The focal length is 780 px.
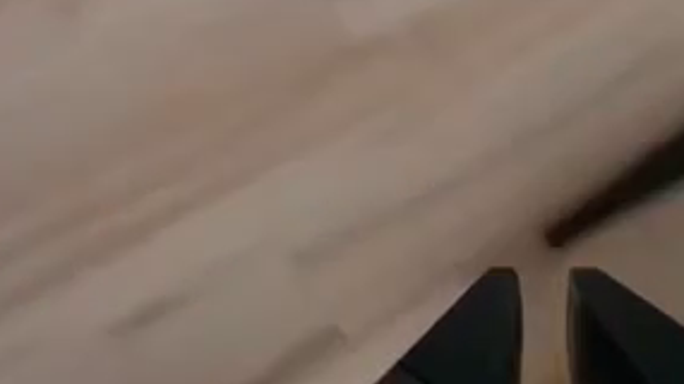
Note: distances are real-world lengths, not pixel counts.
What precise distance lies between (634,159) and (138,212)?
0.203 meters

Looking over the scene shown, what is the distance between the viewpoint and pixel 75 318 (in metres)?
0.260

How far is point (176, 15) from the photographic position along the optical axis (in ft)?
0.967

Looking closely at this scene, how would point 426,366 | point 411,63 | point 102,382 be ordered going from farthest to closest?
point 411,63
point 102,382
point 426,366

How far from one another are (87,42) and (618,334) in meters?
0.245

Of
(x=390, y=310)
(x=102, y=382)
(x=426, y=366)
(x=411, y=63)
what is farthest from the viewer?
(x=411, y=63)

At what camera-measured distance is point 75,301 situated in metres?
0.262

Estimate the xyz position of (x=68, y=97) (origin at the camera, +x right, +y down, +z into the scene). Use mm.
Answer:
(-89, -32, 278)

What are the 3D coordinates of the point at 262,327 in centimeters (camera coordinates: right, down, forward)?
(-2.5, 4.6, 27.2)

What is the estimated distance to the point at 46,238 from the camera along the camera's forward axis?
264 mm

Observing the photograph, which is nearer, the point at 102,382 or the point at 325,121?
the point at 102,382

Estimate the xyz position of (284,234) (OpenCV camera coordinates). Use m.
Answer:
(-0.019, 0.015, 0.282)

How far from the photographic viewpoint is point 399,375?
7.3 centimetres

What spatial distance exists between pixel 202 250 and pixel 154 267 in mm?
16

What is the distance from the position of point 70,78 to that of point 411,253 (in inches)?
5.19

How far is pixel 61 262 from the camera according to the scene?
0.864 ft

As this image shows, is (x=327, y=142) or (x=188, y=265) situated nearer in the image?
(x=188, y=265)

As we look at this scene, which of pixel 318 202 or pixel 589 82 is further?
pixel 589 82

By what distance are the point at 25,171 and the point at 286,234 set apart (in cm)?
8.5

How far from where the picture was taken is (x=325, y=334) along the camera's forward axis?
0.276 metres

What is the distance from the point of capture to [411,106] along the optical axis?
307 mm

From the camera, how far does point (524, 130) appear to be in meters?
0.317
